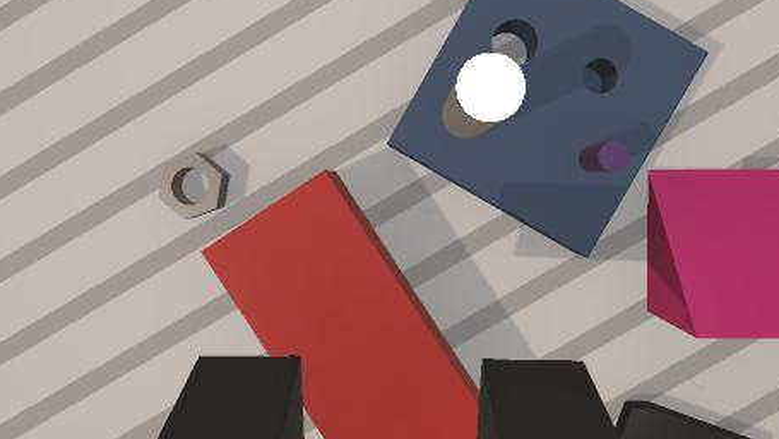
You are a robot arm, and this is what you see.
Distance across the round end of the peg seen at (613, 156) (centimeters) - 0.7 cm
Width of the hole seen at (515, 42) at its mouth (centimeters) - 1.2 cm
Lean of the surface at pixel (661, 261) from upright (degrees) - 0°
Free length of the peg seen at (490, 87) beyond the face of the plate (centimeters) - 4.9 cm
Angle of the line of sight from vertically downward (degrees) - 4°
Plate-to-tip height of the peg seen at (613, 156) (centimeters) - 1.7 cm
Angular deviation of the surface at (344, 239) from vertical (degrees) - 90°
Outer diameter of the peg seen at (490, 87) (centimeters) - 1.2 cm
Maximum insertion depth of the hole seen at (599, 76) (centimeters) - 1.4 cm
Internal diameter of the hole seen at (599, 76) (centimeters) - 0.9 cm
